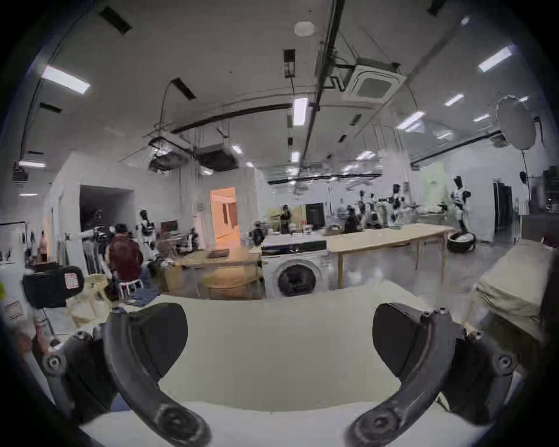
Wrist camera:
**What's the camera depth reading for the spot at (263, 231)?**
about 2.92 metres

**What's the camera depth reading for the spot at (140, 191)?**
about 3.92 metres

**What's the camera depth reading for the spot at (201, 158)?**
about 4.93 metres

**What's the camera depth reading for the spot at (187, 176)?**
about 5.61 metres

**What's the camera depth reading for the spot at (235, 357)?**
about 0.50 metres

